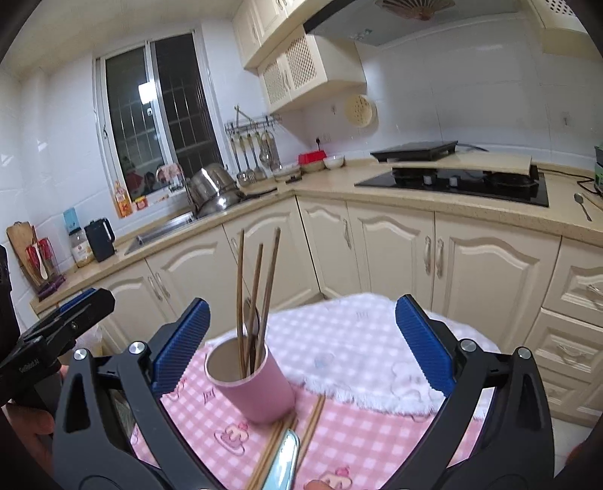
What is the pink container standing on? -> A checked tablecloth
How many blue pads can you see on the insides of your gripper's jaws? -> Two
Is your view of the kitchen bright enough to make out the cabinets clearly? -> Yes, the room is well lit and the cabinets are clearly visible.
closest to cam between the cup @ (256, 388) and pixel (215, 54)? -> The cup @ (256, 388).
